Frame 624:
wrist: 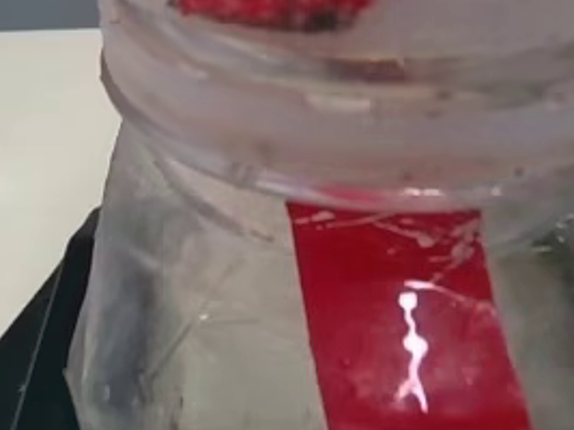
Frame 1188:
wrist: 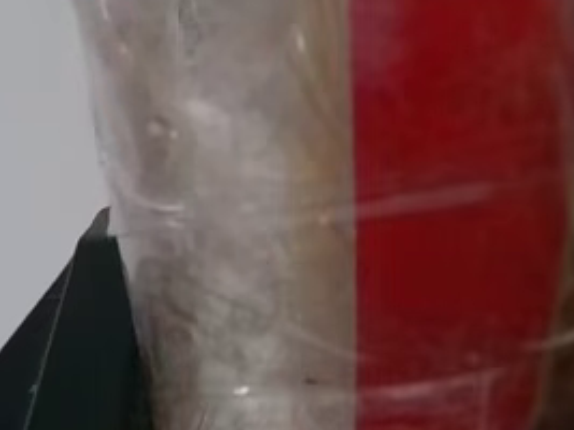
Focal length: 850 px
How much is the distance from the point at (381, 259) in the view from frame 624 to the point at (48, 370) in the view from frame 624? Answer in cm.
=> 2.7 cm
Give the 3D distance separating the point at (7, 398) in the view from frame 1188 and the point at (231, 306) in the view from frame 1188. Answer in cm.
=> 1.8 cm
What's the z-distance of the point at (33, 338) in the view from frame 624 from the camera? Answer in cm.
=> 7.0 cm
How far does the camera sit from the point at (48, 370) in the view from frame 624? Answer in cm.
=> 6.7 cm
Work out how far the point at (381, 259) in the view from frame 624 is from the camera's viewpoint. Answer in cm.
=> 6.2 cm
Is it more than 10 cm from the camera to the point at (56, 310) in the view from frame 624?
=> no
